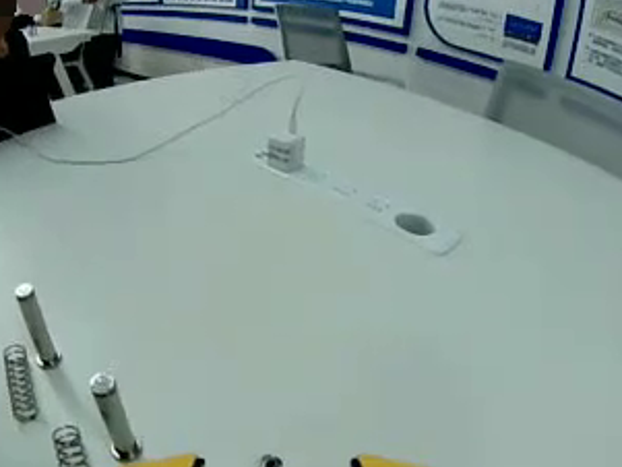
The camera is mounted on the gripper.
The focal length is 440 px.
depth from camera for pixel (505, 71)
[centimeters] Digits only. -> 84.7
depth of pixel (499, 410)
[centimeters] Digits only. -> 24.0
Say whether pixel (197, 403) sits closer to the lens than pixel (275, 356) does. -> Yes
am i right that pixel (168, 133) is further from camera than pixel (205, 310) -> Yes
